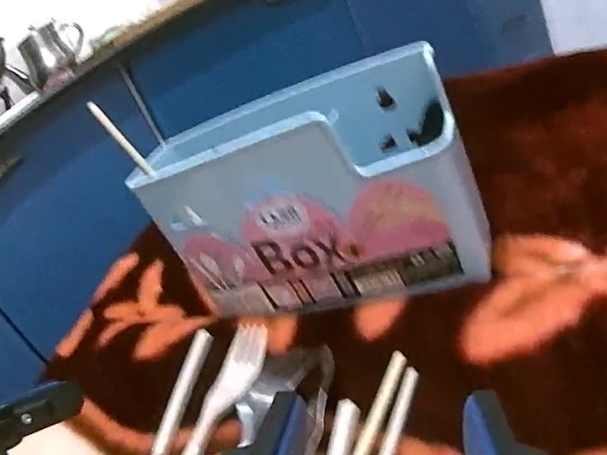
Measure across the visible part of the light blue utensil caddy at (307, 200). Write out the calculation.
Actual size ≈ 13.4 cm
Opposite edges: (272, 95), (342, 305)
Size in the image = √((342 − 272)² + (305 − 95)²) = 221 px
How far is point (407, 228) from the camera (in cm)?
26.6
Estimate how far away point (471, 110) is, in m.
0.453
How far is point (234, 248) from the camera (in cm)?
29.2
